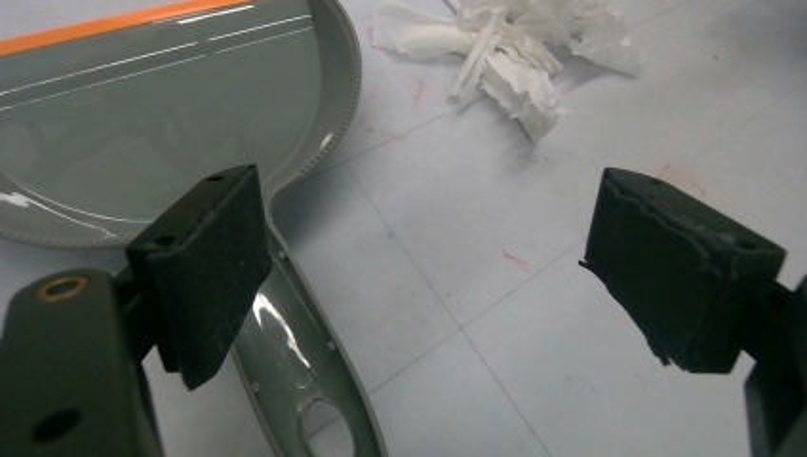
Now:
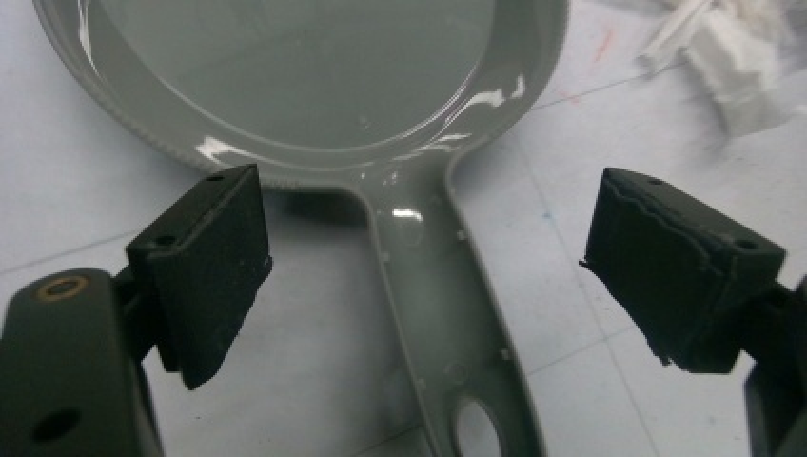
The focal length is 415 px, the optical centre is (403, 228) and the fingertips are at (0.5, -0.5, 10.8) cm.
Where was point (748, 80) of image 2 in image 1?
[525, 98]
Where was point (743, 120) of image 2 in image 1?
[538, 129]
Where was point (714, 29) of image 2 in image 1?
[494, 66]
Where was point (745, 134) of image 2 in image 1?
[540, 139]
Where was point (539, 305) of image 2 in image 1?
[396, 312]
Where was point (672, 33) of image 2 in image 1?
[467, 74]
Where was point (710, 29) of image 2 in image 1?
[491, 66]
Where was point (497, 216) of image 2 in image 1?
[347, 243]
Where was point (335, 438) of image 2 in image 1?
out of view
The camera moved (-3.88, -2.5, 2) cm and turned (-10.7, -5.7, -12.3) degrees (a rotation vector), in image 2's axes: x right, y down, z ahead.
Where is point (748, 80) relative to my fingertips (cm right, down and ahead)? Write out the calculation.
Same point in image 1: (525, 98)
Lens distortion: small
Corrected for the turn = (525, 98) rotated by (10.7, 5.7, 12.3) degrees = (620, 38)
Disparity in x = 620 − 748 = -128 px
Pixels from centre = 620 − 403 = 217 px
Depth = (focal length × move right − pixels from centre × move ahead) / disparity = (415 × (-3.88) − 217 × 2) / (-128) = (-1610.2 − 434) / (-128) = -2044.2 / (-128) = 16.0 cm
Right of the camera ≈ 13.5 cm
Down from the camera ≈ -5.7 cm
Offset = (right, down, depth) − fingertips = (13.5, -5.7, 16.0) − (0.5, -0.5, 10.8) = (13.0, -5.2, 5.2) cm
Between the fingers? no
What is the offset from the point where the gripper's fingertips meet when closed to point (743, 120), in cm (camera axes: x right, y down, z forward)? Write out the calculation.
Same point in image 1: (538, 129)
Lens distortion: small
Corrected for the turn = (538, 129) rotated by (10.7, 5.7, 12.3) degrees = (624, 77)
Disparity in x = 624 − 743 = -119 px
Pixels from centre = 624 − 403 = 221 px
Depth = (focal length × move right − pixels from centre × move ahead) / disparity = (415 × (-3.88) − 221 × 2) / (-119) = (-1610.2 − 442) / (-119) = -2052.2 / (-119) = 17.2 cm
Right of the camera ≈ 14.3 cm
Down from the camera ≈ -4.5 cm
Offset = (right, down, depth) − fingertips = (14.3, -4.5, 17.2) − (0.5, -0.5, 10.8) = (13.8, -4.0, 6.4) cm
Between the fingers? no
